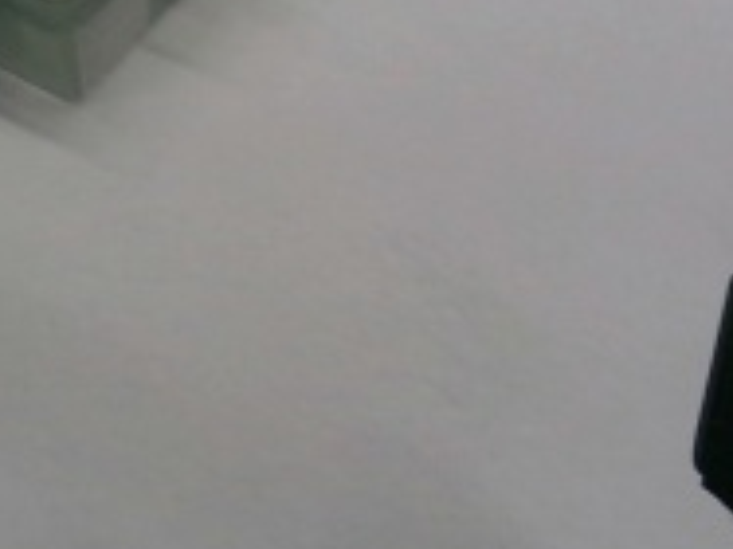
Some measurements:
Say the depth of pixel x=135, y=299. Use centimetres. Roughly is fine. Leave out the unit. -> 22
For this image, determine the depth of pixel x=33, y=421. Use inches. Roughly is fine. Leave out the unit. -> 8
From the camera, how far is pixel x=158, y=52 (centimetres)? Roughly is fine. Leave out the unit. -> 26
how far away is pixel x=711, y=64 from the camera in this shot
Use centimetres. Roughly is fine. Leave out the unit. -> 30
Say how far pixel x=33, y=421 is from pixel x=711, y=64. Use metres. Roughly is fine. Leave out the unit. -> 0.24
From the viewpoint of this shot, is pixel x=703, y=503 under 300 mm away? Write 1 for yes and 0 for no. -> 1
